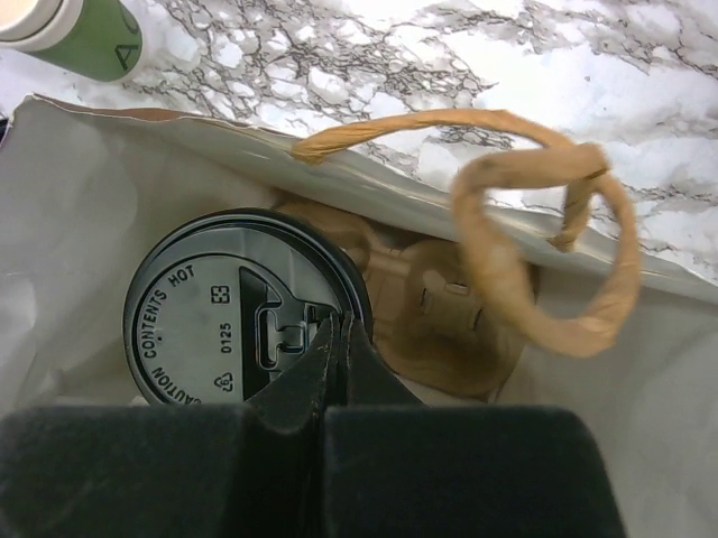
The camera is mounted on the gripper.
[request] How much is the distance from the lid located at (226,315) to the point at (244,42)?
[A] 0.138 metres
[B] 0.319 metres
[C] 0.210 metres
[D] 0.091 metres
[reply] [B]
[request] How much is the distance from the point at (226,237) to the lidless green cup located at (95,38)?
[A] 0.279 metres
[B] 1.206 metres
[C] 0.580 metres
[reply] [A]
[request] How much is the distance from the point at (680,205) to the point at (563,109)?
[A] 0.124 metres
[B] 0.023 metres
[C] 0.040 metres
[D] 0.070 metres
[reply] [A]
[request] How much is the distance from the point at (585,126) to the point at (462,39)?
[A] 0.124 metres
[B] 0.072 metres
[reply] [A]
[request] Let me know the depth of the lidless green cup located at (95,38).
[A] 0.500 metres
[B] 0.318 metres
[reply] [B]
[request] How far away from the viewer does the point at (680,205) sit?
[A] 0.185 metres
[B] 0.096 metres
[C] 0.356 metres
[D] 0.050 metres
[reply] [C]
